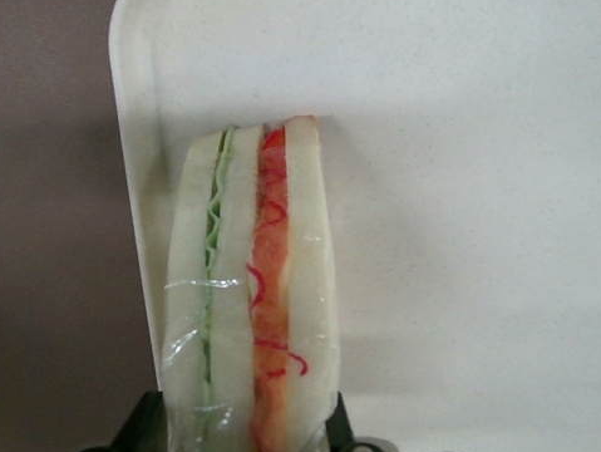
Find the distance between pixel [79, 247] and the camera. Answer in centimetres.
~20.8 centimeters

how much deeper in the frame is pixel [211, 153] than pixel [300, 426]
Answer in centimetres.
~3.6 centimeters

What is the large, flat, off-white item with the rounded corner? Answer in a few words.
A tray

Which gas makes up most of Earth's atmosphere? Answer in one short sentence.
Nitrogen makes up most of Earth's atmosphere.

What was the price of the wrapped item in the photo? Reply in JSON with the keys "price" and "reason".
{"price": null, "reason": "No price is visible, so it can't be told from the photo."}

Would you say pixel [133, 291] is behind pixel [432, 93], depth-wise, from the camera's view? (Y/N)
Y

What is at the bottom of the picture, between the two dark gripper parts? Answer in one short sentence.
It is a sandwich wrapped in clear plastic.

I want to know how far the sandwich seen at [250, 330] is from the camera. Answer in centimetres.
~13.4 centimeters

